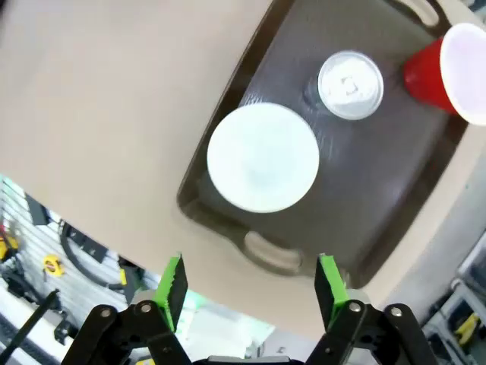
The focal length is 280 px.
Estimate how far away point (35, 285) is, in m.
0.655
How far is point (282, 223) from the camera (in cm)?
35.3
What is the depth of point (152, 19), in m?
0.289
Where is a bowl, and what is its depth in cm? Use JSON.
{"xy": [262, 157], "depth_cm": 27.8}
